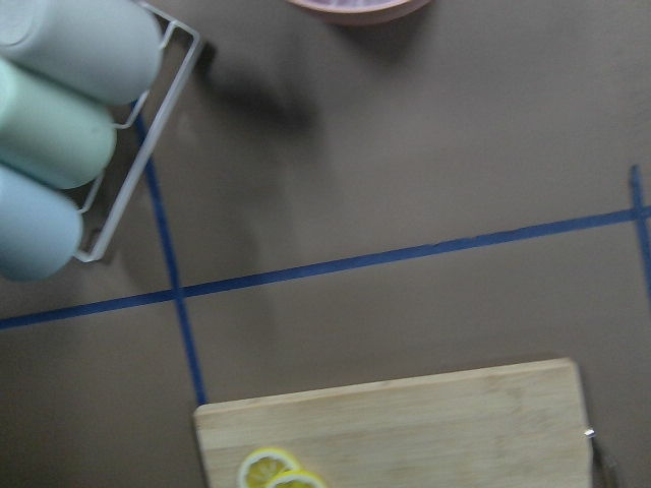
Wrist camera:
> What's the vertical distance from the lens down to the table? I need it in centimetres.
Roughly 41.3 centimeters
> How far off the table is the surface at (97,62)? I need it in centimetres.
Roughly 12.3 centimeters
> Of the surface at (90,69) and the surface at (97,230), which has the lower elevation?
The surface at (97,230)
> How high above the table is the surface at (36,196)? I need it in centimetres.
Roughly 11.7 centimeters
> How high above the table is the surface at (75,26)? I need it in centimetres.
Roughly 14.2 centimeters
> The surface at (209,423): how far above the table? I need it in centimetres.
Roughly 1.6 centimeters
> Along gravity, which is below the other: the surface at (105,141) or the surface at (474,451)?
The surface at (474,451)
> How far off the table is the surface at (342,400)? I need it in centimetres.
Roughly 1.7 centimeters
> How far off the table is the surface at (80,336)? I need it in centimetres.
Roughly 0.0 centimeters
